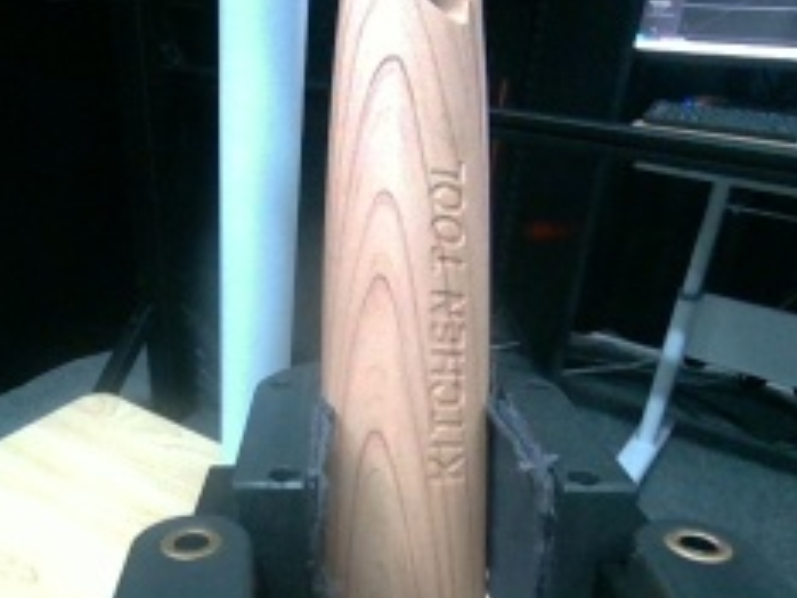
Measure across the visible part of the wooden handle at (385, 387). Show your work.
Actual span ≈ 2.0 cm
Opposite edges: (326, 387), (487, 387)
Span in the image = 487 - 326 = 161 px
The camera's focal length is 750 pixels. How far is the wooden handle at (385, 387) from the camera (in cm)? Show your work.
Depth = focal length * actual span / span in the image = 750 * 2.0 / 161 = 9.3 cm
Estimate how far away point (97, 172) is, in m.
1.620
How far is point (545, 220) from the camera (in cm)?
200.2
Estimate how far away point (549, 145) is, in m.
1.043
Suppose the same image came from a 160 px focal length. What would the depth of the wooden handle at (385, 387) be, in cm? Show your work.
Depth = focal length * actual span / span in the image = 160 * 2.0 / 161 = 2.0 cm
